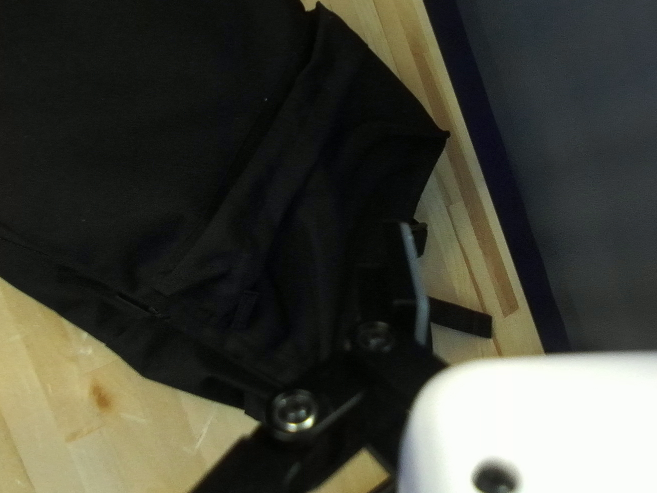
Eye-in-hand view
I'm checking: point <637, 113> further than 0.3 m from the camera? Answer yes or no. Yes
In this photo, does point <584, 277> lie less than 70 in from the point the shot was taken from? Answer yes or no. Yes
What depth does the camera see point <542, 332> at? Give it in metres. 0.766 m
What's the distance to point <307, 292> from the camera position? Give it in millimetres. 403 mm
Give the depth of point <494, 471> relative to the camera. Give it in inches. 2.6 in
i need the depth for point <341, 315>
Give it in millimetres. 409 mm
